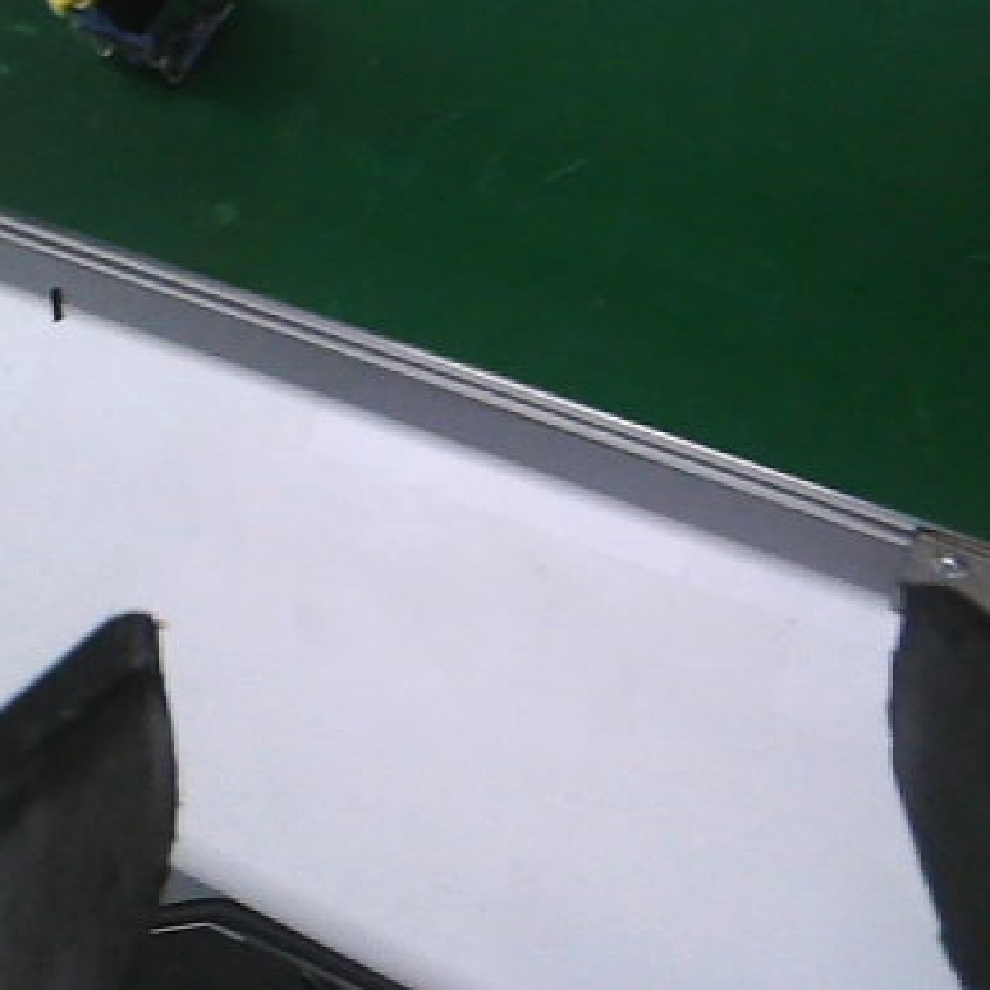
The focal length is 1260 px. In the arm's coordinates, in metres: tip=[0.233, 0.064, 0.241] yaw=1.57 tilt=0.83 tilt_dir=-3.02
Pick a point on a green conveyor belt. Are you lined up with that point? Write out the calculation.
Green conveyor belt: pixel (978, 254)
Going straight down, the gripper lands at: (675, 879)
Error right in the image ≈ 0.084 m
Error up in the image ≈ 0.129 m
Image right, in the arm's axes = (cos(yaw), sin(yaw)) = (cos(1.57), sin(1.57)) = (0.001, 1.000)
Image up, in the arm's axes = (-sin(yaw), cos(yaw)) = (-1.000, 0.001)
Move = error right × image right + error up × image up = 0.084 × (0.001, 1.000) + 0.129 × (-1.000, 0.001) = (-0.129, 0.084) m
New position = tip + move = (0.233, 0.064) + (-0.129, 0.084) = (0.104, 0.148) m
Distance to move = √((-0.129)² + 0.084²) = 0.154 m
Lined up (within 0.02 m)? 0.154 ≥ 0.02, so no
